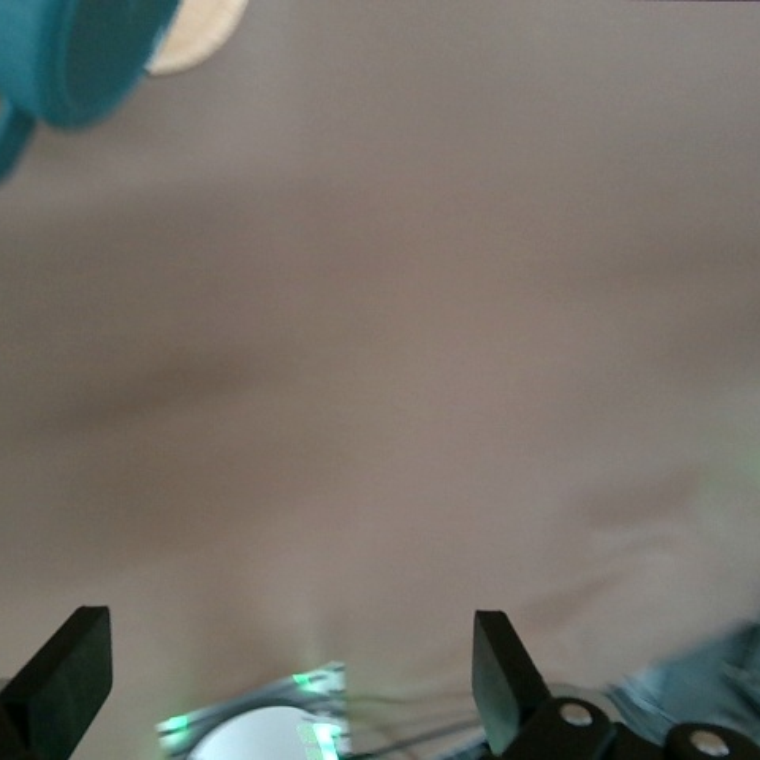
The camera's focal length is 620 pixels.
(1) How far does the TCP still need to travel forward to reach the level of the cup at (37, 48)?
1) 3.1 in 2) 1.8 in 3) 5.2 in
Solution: 1)
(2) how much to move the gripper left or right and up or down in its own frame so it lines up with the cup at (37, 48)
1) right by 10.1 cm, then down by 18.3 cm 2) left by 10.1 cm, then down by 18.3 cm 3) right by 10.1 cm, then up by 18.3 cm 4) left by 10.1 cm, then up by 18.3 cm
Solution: 4)
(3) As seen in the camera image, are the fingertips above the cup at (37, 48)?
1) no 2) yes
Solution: 1)
